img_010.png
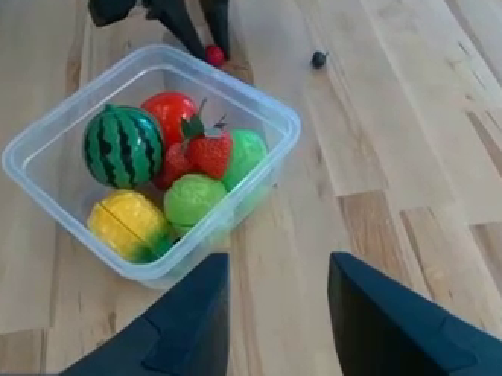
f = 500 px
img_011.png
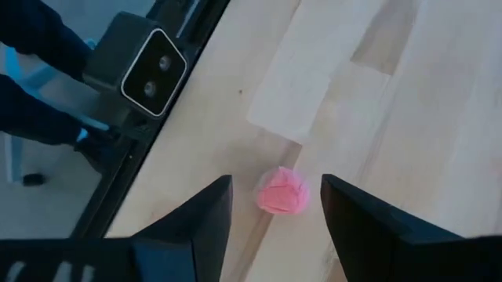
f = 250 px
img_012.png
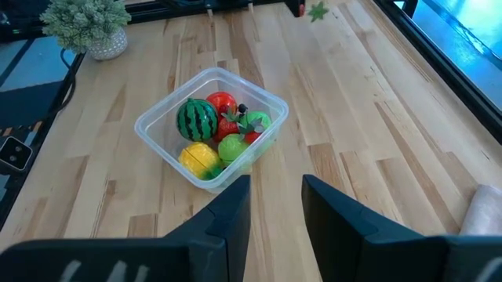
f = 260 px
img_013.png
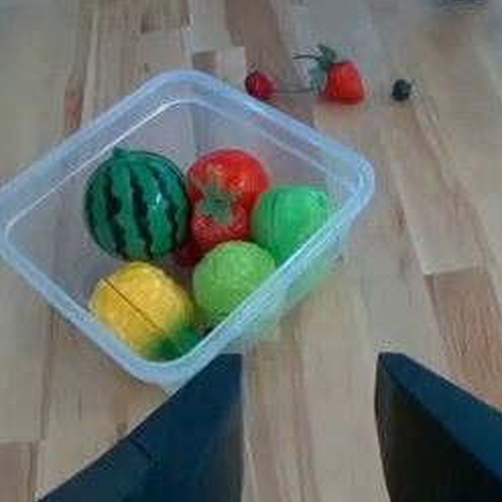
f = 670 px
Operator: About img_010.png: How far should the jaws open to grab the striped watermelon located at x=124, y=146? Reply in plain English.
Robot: I'd estimate 2.3 inches.
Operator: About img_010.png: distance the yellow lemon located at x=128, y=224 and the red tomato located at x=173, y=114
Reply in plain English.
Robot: Straight line: 3.8 inches.
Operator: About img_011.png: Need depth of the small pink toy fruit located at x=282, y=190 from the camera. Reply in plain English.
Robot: Somewhere near 5.7 inches.
